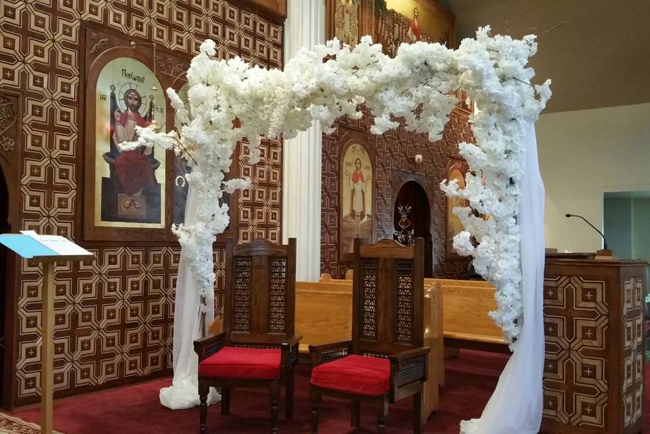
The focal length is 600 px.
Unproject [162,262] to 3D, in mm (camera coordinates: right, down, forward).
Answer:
(-1633, 453, 6016)

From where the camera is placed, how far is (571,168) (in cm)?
1270

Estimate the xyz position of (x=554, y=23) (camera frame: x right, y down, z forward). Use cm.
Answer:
(425, -357, 1105)

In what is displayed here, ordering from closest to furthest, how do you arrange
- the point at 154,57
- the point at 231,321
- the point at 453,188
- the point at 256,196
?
the point at 453,188
the point at 231,321
the point at 154,57
the point at 256,196

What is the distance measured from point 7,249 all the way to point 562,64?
1038cm

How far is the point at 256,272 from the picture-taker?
465 centimetres

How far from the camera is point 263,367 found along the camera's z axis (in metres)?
3.99

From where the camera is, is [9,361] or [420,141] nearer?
[9,361]

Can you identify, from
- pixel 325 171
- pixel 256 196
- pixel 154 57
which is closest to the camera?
pixel 154 57

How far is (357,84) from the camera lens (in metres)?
4.20

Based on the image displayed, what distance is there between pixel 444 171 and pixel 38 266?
824 cm

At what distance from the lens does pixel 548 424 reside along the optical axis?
4.07 m

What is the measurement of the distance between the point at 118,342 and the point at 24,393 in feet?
3.11

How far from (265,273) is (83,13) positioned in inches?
115

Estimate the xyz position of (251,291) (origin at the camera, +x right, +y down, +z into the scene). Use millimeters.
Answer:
(-569, 580, 4629)

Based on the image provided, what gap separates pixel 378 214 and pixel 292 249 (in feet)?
16.7

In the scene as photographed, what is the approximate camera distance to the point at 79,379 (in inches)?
208

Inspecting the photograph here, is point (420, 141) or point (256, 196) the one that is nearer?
point (256, 196)

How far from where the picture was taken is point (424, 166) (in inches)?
432

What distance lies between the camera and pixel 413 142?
10.6 m

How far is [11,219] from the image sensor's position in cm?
480

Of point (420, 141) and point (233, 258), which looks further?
point (420, 141)

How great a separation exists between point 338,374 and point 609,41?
31.9 feet
